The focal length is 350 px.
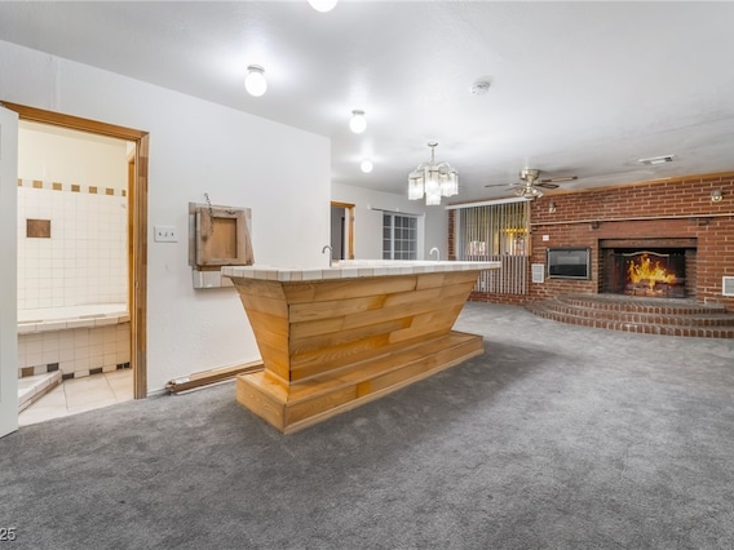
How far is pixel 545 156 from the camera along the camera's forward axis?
4512 mm

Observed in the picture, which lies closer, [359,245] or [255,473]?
[255,473]

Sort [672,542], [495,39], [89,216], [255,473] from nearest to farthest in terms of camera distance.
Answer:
[672,542] → [255,473] → [495,39] → [89,216]

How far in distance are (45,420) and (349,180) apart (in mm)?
4792

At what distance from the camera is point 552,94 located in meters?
2.79

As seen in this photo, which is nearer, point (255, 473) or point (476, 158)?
point (255, 473)

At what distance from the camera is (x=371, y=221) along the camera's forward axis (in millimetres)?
6677

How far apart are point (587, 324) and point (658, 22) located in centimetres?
434

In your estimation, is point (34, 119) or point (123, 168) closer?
point (34, 119)

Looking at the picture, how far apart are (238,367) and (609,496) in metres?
2.59

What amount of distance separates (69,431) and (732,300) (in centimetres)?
793

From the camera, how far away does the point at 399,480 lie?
159 centimetres

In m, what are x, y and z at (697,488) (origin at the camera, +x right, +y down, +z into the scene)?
(1.43, 0.93, 1.58)

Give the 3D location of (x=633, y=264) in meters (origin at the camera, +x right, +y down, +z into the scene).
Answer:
(4.90, -0.20, 6.67)

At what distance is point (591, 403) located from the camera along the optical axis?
2478 millimetres

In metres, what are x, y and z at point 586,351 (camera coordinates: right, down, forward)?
(2.34, 0.82, 3.86)

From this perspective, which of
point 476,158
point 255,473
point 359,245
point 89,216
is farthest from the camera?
point 359,245

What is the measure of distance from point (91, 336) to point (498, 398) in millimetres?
3440

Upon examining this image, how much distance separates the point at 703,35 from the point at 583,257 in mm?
5174

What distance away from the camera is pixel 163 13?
5.95ft

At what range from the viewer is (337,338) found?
7.72ft

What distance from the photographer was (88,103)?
2.30 meters

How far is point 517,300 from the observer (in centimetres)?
753
